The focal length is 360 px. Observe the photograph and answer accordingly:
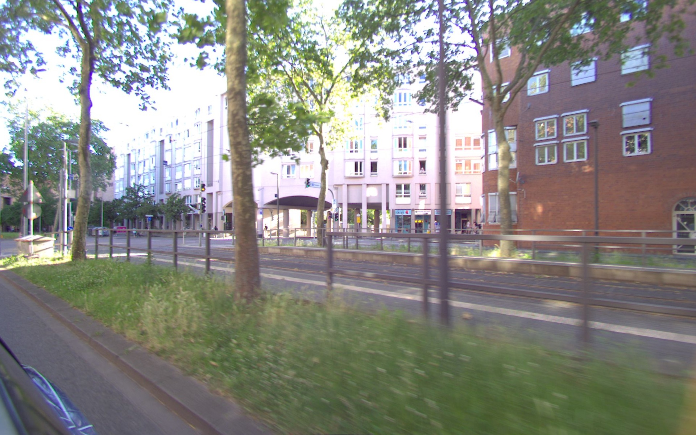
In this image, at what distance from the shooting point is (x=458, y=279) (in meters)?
9.72

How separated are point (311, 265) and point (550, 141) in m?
21.1

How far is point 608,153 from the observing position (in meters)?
23.2

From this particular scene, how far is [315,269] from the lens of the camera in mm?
11896

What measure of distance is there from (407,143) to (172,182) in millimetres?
43151

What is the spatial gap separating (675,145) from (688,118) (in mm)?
1530

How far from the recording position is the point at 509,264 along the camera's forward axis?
443 inches

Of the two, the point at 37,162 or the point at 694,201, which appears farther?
the point at 37,162

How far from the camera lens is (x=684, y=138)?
2087 centimetres

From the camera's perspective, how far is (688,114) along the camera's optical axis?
2077 centimetres

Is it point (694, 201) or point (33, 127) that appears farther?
point (33, 127)

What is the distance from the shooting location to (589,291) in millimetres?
7846

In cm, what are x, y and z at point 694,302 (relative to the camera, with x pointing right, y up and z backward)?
(651, -154, -670)

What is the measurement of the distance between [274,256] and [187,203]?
47.9m

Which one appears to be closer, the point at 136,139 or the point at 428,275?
the point at 428,275

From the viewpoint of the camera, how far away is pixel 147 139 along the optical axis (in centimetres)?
7247

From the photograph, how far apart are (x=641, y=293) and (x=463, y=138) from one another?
37226mm

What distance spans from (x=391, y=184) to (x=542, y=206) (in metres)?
19.9

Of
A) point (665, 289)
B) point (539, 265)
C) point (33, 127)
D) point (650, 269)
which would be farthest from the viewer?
point (33, 127)

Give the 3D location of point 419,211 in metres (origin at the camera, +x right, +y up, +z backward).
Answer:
(9.09, 0.59, -42.99)

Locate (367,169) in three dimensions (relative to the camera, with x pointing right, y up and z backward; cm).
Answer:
(300, 548, -4400)

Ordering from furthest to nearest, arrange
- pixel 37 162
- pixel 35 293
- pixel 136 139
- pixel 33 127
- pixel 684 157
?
pixel 136 139
pixel 33 127
pixel 37 162
pixel 684 157
pixel 35 293

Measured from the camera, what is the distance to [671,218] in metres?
21.1
